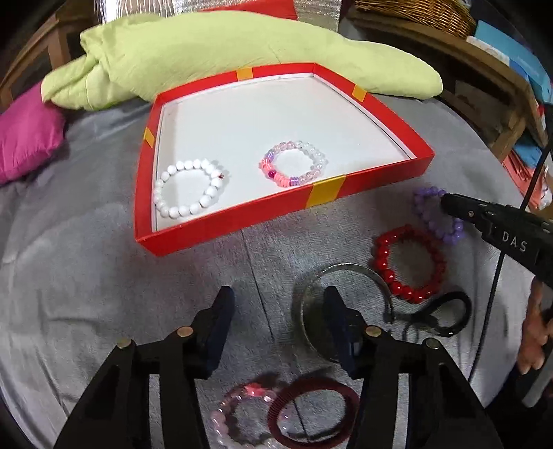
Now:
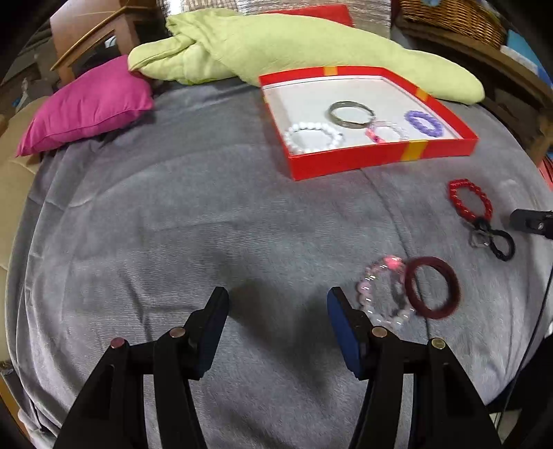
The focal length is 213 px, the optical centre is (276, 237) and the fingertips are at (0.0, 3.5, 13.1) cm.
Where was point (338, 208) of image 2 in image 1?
[194, 307]
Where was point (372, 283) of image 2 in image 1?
[226, 415]
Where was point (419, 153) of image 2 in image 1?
[335, 193]
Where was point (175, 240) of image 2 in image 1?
[60, 334]
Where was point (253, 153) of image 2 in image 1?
[123, 215]
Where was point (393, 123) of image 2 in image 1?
[305, 142]
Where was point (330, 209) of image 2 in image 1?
[182, 310]
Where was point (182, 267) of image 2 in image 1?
[68, 365]
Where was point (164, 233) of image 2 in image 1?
[54, 323]
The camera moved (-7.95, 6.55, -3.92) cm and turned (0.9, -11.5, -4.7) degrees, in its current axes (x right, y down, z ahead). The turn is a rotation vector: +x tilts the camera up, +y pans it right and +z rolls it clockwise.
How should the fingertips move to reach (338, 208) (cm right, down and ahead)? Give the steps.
Match in image 1: (194, 307)
Lens distortion: too large to triangulate
Depth by eye ≈ 16.4 cm
Right of the camera ≈ 5.0 cm
Down from the camera ≈ -2.3 cm
Offset = (right, down, depth) - fingertips = (5.0, -2.3, 16.4) - (0.0, 3.5, 13.1) = (5.0, -5.8, 3.3) cm
Between the fingers? no
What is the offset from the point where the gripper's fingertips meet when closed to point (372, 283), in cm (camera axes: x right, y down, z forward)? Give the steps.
Match in image 1: (226, 415)
Lens distortion: too large to triangulate
Depth by eye ≈ 12.7 cm
Right of the camera ≈ 6.3 cm
Down from the camera ≈ 3.1 cm
Offset = (right, down, depth) - fingertips = (6.3, 3.1, 12.7) - (0.0, 3.5, 13.1) = (6.3, -0.4, -0.4) cm
Between the fingers? no
